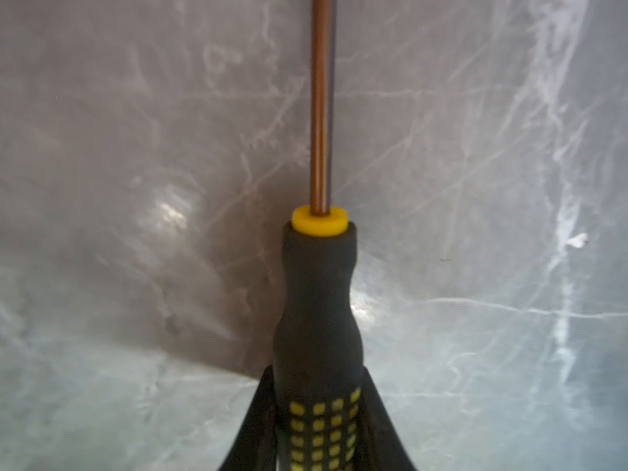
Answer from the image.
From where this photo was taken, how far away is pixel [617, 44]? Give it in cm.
About 6.9 cm from the camera.
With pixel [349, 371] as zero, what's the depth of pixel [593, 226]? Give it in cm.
2.8 cm farther.
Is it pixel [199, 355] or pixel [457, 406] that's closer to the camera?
Pixel [199, 355] is nearer the lens.
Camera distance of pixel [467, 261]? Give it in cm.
Pixel [467, 261] sits about 9.1 cm away.
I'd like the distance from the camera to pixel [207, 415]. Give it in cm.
About 10.3 cm.
